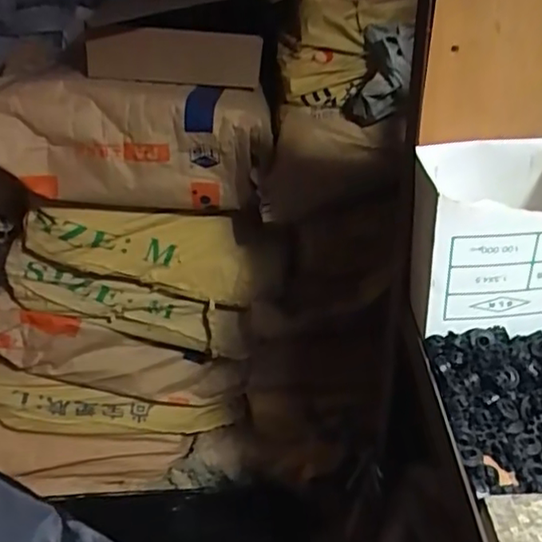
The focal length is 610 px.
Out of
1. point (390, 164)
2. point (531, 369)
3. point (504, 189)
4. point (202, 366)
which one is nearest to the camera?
point (531, 369)

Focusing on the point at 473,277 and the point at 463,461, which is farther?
the point at 473,277

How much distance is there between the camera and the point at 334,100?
3.131 feet

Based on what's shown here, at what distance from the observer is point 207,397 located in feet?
4.074

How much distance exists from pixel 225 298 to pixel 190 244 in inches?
4.34

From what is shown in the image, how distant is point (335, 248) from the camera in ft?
3.396

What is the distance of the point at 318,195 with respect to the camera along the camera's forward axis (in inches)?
35.29

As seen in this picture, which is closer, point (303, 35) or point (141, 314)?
point (303, 35)

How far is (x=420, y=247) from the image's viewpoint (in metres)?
0.540

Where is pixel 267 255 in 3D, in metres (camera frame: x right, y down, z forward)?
(-0.007, -0.026, 1.057)

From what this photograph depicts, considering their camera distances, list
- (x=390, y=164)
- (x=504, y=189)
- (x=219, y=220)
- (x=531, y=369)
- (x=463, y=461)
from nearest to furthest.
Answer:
1. (x=463, y=461)
2. (x=531, y=369)
3. (x=504, y=189)
4. (x=390, y=164)
5. (x=219, y=220)

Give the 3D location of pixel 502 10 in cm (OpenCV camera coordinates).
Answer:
(16.8, -19.0, 43.1)

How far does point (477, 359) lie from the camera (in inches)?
18.36

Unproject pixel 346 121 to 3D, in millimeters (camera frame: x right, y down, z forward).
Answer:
(119, -234, 947)

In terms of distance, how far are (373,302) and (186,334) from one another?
0.351 metres

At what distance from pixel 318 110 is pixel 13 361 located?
2.443ft

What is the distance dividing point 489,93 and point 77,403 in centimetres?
103.7

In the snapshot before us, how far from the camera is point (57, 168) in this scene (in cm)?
94.4

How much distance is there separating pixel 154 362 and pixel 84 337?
14.1 cm

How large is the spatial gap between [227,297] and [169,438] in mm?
412

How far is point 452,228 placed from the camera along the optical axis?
447 mm

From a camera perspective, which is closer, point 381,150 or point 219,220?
point 381,150

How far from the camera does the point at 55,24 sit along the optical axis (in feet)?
4.263
